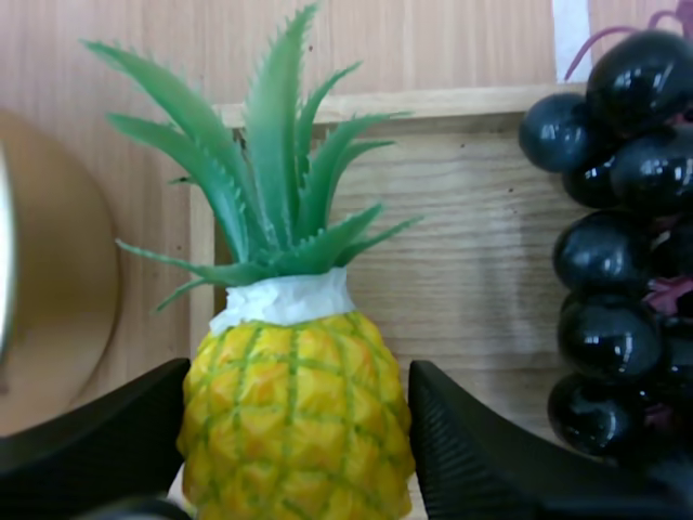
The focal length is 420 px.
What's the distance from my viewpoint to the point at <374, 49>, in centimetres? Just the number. 15.5
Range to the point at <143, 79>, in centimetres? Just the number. 8.9
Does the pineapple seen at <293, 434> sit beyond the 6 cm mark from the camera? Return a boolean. true
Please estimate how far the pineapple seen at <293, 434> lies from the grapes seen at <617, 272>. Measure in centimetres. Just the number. 8.3
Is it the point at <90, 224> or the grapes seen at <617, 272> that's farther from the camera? point at <90, 224>
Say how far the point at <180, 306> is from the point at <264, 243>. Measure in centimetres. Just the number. 7.7
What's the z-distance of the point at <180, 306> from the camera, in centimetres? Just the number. 15.9
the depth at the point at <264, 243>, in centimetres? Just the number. 10.0
